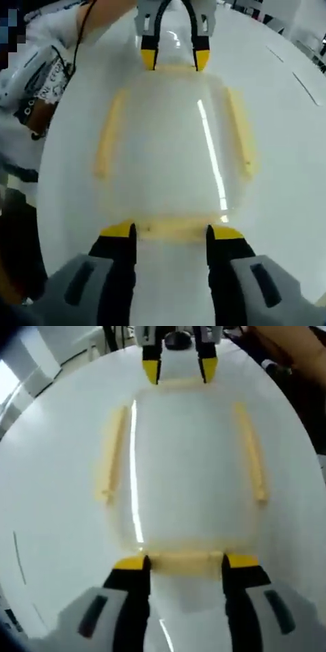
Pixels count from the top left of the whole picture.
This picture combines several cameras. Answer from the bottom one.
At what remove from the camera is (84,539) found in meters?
0.14

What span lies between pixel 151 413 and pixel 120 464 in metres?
0.07

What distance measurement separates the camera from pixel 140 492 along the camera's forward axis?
136 millimetres

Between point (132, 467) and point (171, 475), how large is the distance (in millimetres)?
41

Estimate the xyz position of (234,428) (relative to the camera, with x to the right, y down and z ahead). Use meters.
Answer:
(0.077, -0.068, 0.135)

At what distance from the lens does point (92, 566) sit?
0.421 feet

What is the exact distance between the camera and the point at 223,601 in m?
0.10

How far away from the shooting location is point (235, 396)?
146 mm

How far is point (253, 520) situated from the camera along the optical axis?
11.3 cm

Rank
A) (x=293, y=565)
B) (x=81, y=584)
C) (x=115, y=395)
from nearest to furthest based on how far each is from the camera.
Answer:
(x=293, y=565)
(x=81, y=584)
(x=115, y=395)

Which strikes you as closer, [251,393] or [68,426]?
[251,393]

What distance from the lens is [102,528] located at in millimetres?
135

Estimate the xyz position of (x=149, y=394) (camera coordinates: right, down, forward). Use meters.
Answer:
(-0.022, -0.127, 0.166)

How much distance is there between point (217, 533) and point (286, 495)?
0.09 meters

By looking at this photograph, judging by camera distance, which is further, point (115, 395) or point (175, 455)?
point (115, 395)

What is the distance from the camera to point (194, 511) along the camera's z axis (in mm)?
124

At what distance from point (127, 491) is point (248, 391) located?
0.21 m
